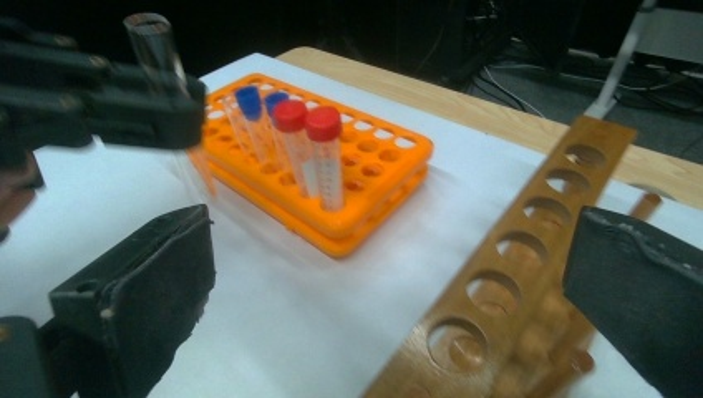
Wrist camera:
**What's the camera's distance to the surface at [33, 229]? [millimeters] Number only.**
325

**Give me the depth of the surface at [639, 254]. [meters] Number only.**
0.067

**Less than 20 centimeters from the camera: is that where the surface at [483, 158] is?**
No

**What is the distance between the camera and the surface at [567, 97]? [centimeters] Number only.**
158.9

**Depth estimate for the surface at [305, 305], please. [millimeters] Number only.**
251

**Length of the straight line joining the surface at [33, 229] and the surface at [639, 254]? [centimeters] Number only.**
42.8

